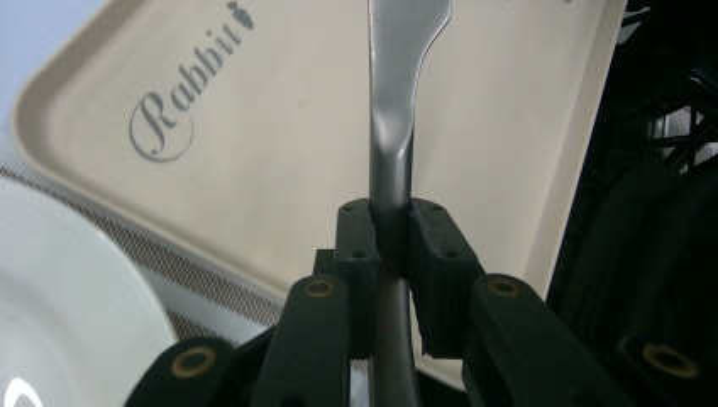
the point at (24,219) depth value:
13.1 cm
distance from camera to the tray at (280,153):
19.4 cm
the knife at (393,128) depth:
9.5 cm
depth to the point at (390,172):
9.5 cm
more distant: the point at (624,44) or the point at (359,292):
the point at (624,44)
